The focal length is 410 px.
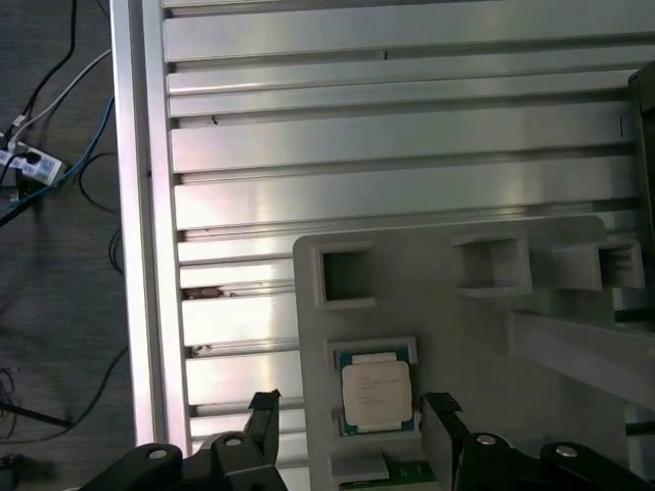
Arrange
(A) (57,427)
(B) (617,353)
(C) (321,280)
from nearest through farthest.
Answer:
(B) (617,353) < (C) (321,280) < (A) (57,427)

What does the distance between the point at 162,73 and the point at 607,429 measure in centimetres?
39.3

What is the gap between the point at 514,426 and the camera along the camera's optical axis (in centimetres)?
27.1

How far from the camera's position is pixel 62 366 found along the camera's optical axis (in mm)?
1071

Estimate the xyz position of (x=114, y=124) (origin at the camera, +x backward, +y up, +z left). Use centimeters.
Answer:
(-109.8, 34.6, 58.4)

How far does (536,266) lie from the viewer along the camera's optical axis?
27.6 cm

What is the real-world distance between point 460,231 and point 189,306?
0.626 ft

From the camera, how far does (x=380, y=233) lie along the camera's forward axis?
0.898ft

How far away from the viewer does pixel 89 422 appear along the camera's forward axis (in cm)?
106.9

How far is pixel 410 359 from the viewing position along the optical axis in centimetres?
25.9

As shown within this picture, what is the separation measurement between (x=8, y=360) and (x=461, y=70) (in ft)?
4.260

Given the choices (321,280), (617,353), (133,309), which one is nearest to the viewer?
(617,353)

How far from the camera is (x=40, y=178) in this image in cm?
106.1

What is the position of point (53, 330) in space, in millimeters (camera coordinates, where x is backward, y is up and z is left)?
(-1073, -216, 734)

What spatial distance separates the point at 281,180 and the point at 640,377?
0.721 feet

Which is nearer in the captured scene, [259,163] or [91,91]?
[259,163]

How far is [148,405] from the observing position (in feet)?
0.883

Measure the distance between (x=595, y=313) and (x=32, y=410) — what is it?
4.107 ft

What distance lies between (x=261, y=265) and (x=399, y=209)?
0.103 metres

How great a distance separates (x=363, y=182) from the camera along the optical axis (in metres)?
0.281

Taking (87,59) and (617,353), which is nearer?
(617,353)

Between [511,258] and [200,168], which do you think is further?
[200,168]

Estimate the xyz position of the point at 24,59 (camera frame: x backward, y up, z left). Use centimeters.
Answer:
(-110.1, 52.4, 83.4)
